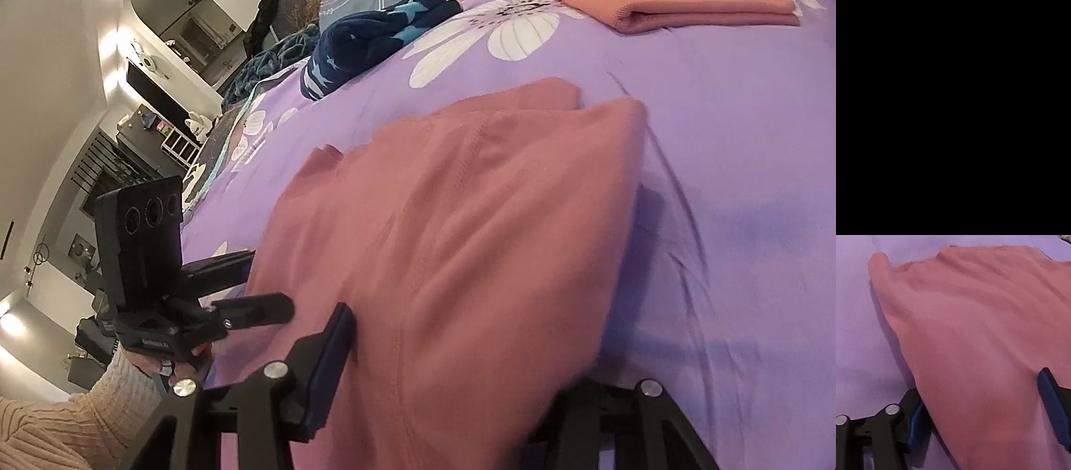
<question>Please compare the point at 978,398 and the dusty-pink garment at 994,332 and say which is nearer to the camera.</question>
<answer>The point at 978,398.</answer>
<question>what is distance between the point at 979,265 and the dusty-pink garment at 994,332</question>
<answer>About 70 mm.</answer>
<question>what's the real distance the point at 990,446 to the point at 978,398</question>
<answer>About 26 mm.</answer>
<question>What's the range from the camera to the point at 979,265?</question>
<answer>About 150 mm.</answer>
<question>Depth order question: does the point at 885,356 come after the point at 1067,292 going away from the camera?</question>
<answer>No.</answer>
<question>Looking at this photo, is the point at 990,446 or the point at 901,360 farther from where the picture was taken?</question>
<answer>The point at 901,360.</answer>
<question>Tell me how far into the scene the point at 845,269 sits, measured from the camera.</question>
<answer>About 122 mm.</answer>
